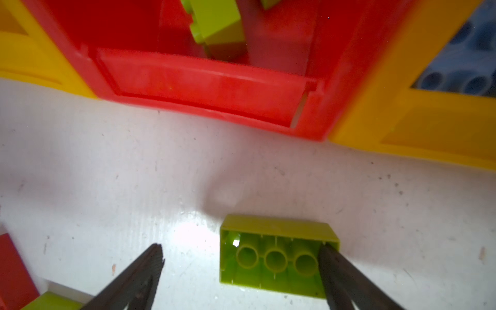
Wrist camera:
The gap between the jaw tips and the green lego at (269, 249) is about 18 mm.
